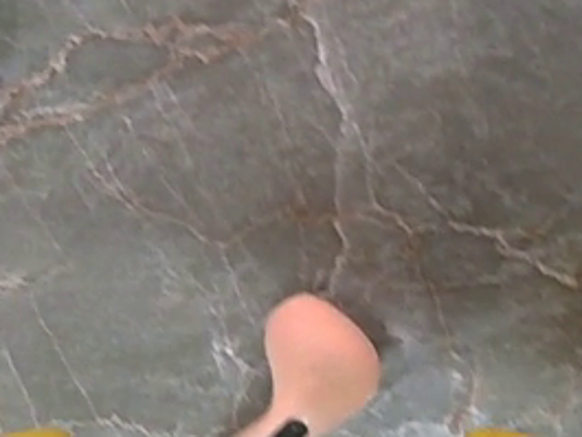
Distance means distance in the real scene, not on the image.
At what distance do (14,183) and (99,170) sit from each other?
0.60 inches

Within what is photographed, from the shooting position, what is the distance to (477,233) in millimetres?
110

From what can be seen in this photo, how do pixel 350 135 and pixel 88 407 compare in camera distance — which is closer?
pixel 350 135

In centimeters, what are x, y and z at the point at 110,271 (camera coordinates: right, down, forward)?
(-2.7, 0.8, 12.7)

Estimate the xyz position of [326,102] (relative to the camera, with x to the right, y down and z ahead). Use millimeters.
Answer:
(5, -15, 112)

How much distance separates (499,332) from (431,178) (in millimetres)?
22

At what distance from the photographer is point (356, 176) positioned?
113mm

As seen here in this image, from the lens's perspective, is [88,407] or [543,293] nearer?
[543,293]

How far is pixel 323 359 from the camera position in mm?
108

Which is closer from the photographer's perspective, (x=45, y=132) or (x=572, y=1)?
(x=572, y=1)

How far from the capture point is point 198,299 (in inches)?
4.89

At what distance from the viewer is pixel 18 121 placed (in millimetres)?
127

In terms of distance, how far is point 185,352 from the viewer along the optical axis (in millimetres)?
127

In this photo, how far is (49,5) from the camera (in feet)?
0.40

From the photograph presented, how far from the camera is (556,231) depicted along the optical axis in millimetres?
107

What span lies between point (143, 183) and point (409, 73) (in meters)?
0.04
